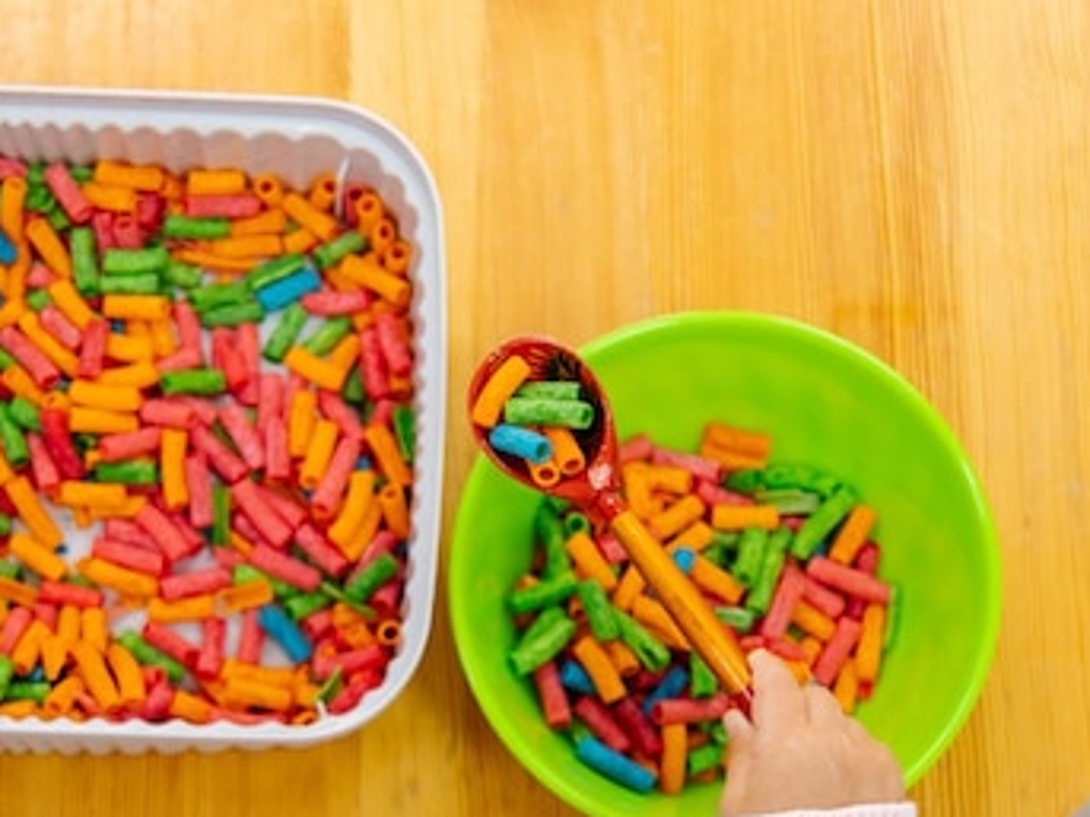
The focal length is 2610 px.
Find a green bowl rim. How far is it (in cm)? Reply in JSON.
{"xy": [891, 386], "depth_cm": 85.0}
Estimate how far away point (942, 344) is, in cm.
90.2
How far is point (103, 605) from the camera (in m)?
0.882
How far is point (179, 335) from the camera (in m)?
0.890
